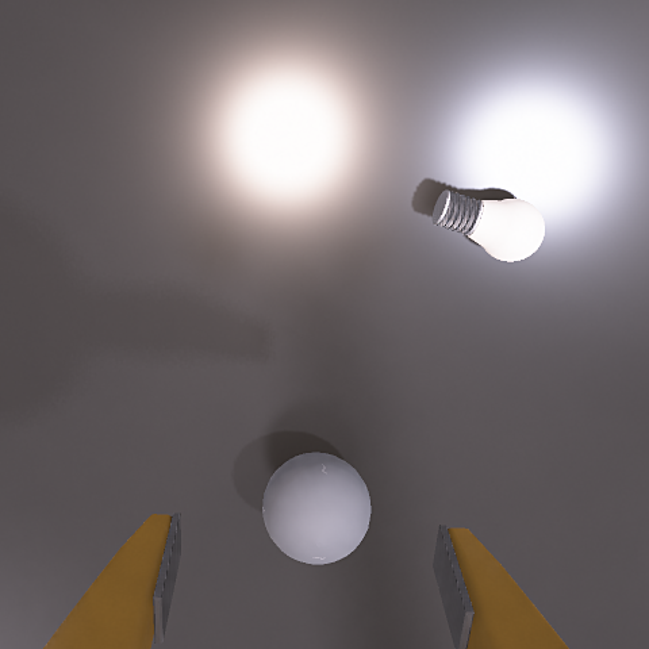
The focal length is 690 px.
What's the left-right separation from the fingertips to the spot at pixel (413, 184) (meters)? Format: JSON Count right as positive. Answer: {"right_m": 0.036}
What side-to-side motion aligns the claw with the bulb (meters)? Format: JSON Count right as positive. Answer: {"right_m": 0.058}
In the gripper's own coordinates, how far up or down is the bulb from its approach axis (meters)? Format: JSON Count up as positive. Answer: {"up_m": 0.056}
Estimate the left/right move needed to align the gripper with the ball. Use meters. Format: JSON Use signs: + is right. Answer: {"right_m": 0.005}
